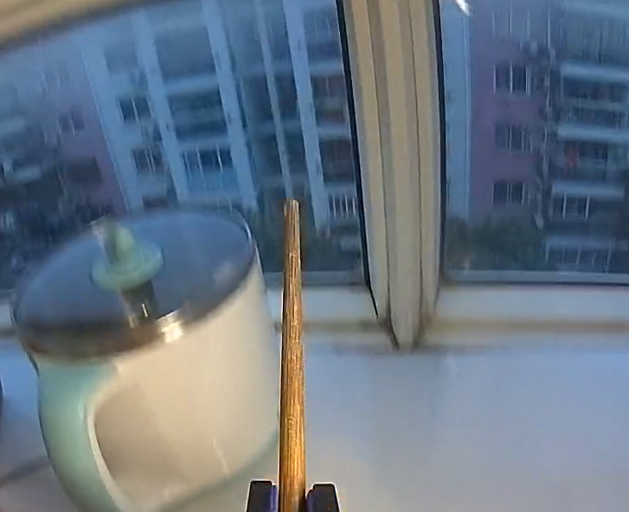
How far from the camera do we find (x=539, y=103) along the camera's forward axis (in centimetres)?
39.1

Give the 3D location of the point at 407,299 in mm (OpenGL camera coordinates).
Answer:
(79, -36, -448)

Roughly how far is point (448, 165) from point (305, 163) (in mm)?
119

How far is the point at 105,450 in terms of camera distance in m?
0.263

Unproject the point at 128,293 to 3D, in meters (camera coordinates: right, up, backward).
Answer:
(-0.111, -0.020, -0.304)

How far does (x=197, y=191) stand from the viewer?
47.6 centimetres

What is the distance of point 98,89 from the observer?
1.406 ft

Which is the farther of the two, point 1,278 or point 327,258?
point 1,278

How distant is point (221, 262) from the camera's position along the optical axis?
31.8 cm

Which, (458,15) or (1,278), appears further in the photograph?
(1,278)

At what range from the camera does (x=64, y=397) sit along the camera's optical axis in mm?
250

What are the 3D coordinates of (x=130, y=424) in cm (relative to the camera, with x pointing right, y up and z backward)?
(-10.4, -9.3, -27.7)

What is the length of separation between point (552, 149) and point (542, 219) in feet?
0.219

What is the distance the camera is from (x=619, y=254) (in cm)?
45.1

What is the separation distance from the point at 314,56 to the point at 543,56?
179 mm

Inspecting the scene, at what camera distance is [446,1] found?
353 millimetres

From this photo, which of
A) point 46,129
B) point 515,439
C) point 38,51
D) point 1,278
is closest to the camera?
point 515,439

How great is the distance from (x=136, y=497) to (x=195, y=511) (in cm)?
6.3

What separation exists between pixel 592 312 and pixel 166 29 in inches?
17.39

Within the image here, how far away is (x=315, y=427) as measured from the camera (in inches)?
15.38

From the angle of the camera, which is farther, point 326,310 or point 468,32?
point 326,310

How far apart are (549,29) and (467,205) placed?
0.552ft

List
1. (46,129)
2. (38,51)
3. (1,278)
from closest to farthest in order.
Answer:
(38,51)
(46,129)
(1,278)
